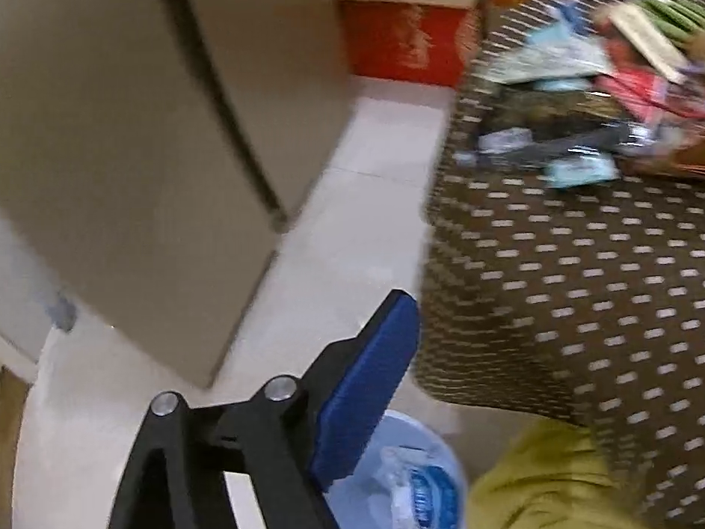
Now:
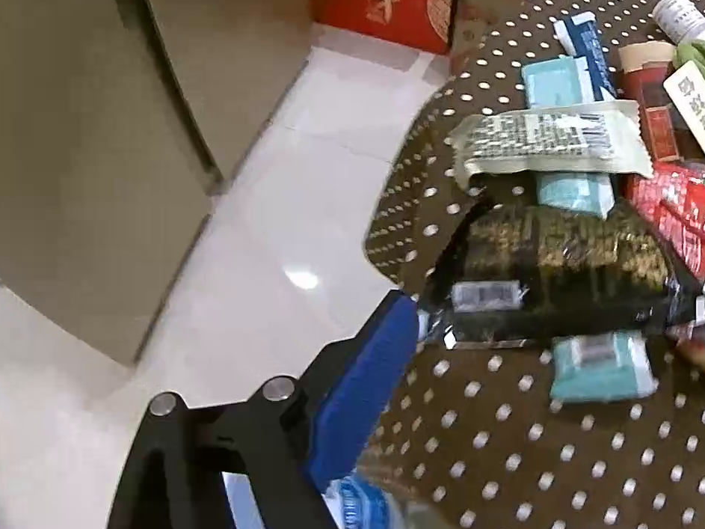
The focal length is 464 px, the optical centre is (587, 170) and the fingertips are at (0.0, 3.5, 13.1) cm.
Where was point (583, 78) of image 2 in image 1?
[566, 29]
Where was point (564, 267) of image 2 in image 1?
[553, 115]
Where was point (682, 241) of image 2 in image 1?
[631, 102]
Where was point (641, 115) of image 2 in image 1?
[608, 46]
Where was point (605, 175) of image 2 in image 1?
[582, 77]
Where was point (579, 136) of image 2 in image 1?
[562, 57]
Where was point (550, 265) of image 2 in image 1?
[541, 114]
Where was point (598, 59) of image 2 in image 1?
[579, 21]
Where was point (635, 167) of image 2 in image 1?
[601, 70]
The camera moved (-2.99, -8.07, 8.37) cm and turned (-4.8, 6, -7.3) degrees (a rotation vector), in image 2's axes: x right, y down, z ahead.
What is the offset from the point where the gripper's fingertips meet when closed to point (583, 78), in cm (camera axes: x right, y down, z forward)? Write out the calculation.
Match in image 1: (566, 29)
Lens distortion: small
With the camera's turn undone = (566, 29) rotated by (4.8, -6, 7.3) degrees = (537, -21)
Parallax in y = -21 − 78 = -99 px
Pixels from centre = -21 − 170 = -191 px
Depth = (focal length × move down − pixels from centre × move ahead) / parallax = (464 × (-8.07) − (-191) × 8.37) / (-99) = (-3744.48 − (-1598.67)) / (-99) = -2145.81 / (-99) = 21.7 cm
Right of the camera = (x − centre x) × depth / focal length = (583 − 587) × 21.7 / 464 = -0.2 cm
Down from the camera = (y − centre y) × depth / focal length = (78 − 170) × 21.7 / 464 = -4.3 cm
Offset = (right, down, depth) − fingertips = (-0.2, -4.3, 21.7) − (0.0, 3.5, 13.1) = (-0.2, -7.8, 8.6) cm
Would closing now pinch that exact spot? no
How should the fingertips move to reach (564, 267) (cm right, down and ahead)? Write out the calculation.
Match in image 1: (553, 115)
Lens distortion: small
With the camera's turn undone = (553, 115) rotated by (4.8, -6, 7.3) degrees = (513, 67)
Parallax in y = 67 − 267 = -200 px
Pixels from centre = 67 − 170 = -103 px
Depth = (focal length × move down − pixels from centre × move ahead) / parallax = (464 × (-8.07) − (-103) × 8.37) / (-200) = (-3744.48 − (-862.11)) / (-200) = -2882.37 / (-200) = 14.4 cm
Right of the camera = (x − centre x) × depth / focal length = (564 − 587) × 14.4 / 464 = -0.7 cm
Down from the camera = (y − centre y) × depth / focal length = (267 − 170) × 14.4 / 464 = 3.0 cm
Offset = (right, down, depth) − fingertips = (-0.7, 3.0, 14.4) − (0.0, 3.5, 13.1) = (-0.7, -0.5, 1.3) cm
Would closing now pinch that exact spot? maybe
